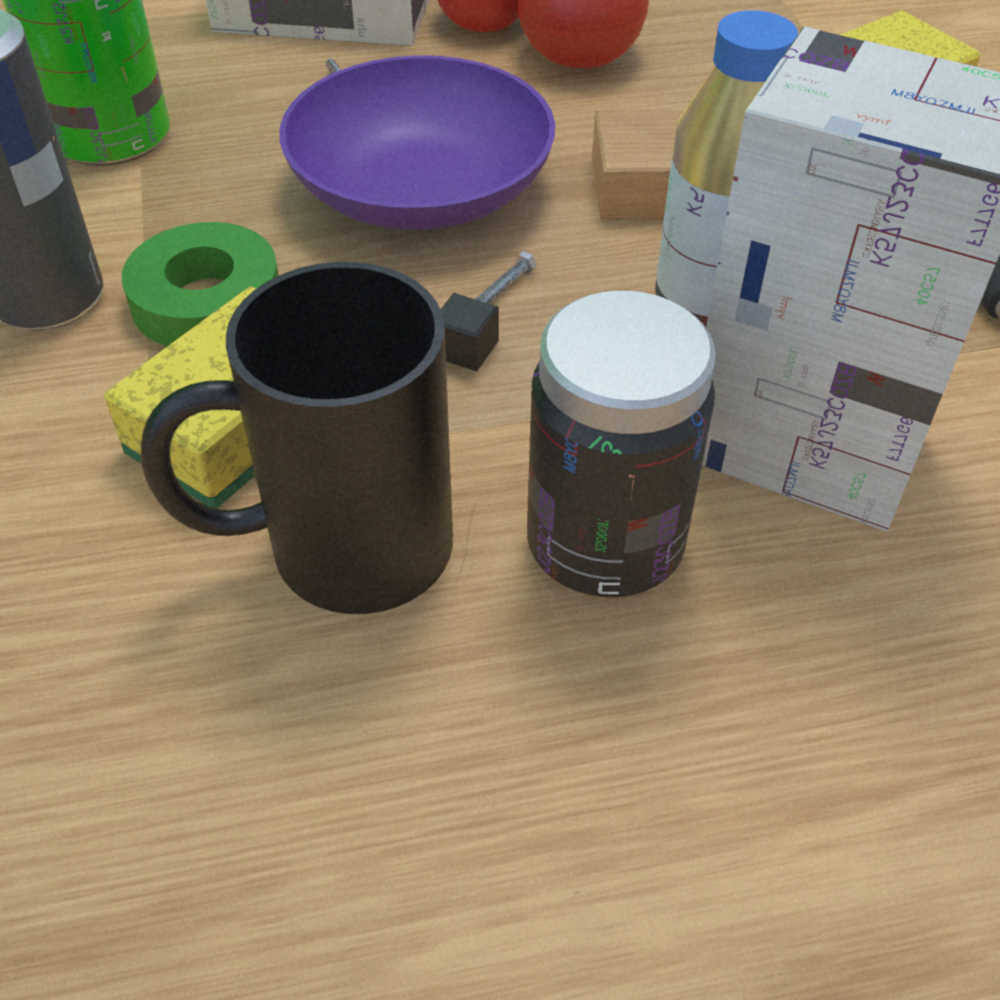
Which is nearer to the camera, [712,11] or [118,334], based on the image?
[118,334]

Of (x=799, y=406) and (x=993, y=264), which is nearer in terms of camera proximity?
(x=993, y=264)

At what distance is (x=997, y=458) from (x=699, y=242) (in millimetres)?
155

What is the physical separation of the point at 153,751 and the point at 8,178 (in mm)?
246

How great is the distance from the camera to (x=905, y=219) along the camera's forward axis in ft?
1.209

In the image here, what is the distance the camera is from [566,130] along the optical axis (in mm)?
654

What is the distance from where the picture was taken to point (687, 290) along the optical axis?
512 millimetres

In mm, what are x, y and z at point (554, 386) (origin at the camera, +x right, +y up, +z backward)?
(18, 37, -377)

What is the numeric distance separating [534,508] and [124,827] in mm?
177

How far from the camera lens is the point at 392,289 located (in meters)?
0.402

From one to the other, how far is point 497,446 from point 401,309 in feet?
0.344

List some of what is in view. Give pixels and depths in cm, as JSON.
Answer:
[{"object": "bowl", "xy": [417, 140], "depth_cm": 64.0}, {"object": "box", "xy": [850, 268], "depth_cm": 39.0}]

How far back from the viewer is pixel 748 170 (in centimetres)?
38.2

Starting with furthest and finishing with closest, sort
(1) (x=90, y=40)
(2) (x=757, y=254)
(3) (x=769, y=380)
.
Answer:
(1) (x=90, y=40) > (3) (x=769, y=380) > (2) (x=757, y=254)

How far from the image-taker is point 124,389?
0.467 meters

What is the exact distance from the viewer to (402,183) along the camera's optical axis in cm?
61.3

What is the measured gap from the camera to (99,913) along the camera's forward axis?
0.365m

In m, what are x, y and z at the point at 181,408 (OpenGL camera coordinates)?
(-0.104, 0.030, -0.381)
